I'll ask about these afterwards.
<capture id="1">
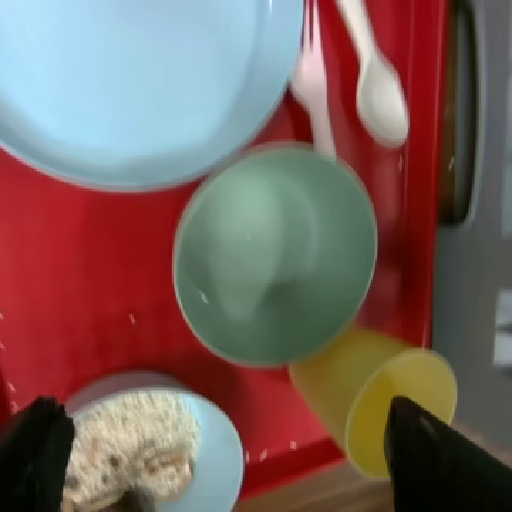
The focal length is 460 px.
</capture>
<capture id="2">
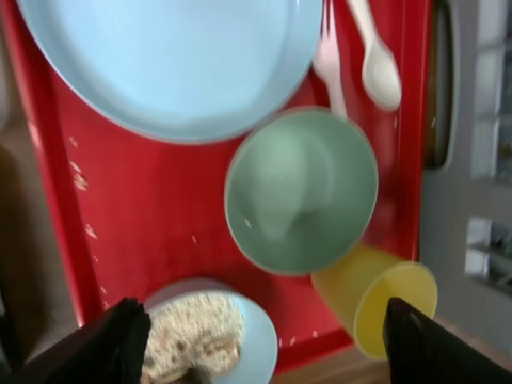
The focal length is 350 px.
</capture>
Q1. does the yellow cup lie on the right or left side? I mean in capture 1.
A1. right

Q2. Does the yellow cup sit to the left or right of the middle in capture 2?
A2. right

